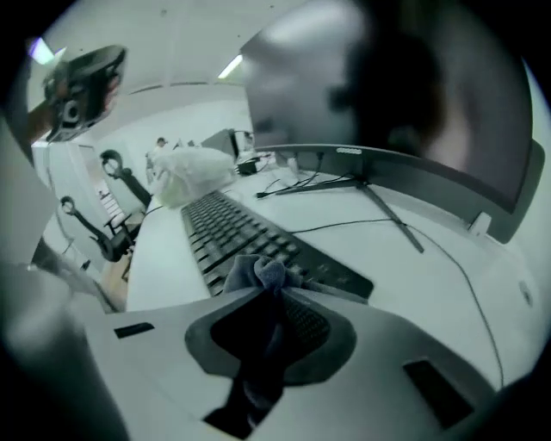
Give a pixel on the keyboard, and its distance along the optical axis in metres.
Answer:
(228, 233), 0.199 metres

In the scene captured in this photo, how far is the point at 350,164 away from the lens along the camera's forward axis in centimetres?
31.1

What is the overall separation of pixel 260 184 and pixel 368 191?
1.048 ft

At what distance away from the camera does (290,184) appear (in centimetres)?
38.6

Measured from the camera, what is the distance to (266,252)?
0.158 metres

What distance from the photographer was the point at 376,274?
13.0cm

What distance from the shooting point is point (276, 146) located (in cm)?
32.8

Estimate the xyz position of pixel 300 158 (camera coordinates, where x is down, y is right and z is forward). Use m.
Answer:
(-0.227, 0.094, 0.429)

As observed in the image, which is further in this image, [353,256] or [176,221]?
[176,221]

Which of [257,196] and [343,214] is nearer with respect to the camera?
[343,214]

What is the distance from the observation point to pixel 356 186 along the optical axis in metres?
0.293

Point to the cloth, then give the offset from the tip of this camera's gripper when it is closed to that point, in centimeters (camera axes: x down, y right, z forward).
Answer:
(257, 273), offset (-0.7, -0.8, 0.4)

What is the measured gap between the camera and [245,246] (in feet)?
0.570

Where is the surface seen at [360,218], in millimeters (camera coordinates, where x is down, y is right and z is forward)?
(-7, 157, 213)

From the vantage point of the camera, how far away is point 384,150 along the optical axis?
0.159 m

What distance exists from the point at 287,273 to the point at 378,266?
0.414ft

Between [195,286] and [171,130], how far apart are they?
4623 mm

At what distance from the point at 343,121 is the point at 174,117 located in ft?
15.544

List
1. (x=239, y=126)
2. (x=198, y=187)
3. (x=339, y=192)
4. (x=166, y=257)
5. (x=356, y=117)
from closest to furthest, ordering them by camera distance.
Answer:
1. (x=356, y=117)
2. (x=166, y=257)
3. (x=339, y=192)
4. (x=198, y=187)
5. (x=239, y=126)
